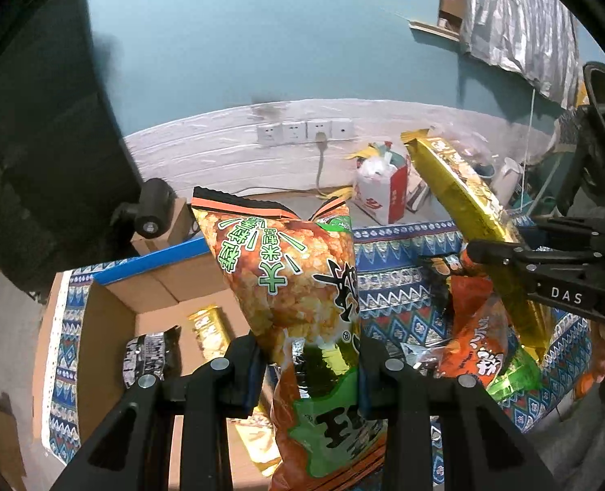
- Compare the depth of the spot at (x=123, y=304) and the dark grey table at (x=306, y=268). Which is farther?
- I can't find the dark grey table in this picture.
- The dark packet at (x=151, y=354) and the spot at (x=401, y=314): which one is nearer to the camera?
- The dark packet at (x=151, y=354).
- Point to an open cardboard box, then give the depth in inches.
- (x=112, y=328), 10.4 inches
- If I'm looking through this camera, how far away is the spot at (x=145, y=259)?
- The camera is 10.6 inches from the spot at (x=145, y=259).
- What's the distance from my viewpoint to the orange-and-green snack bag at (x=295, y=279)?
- Looks like 3.2 inches.
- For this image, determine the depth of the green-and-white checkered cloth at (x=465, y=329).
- I can't tell, because I don't see any green-and-white checkered cloth.
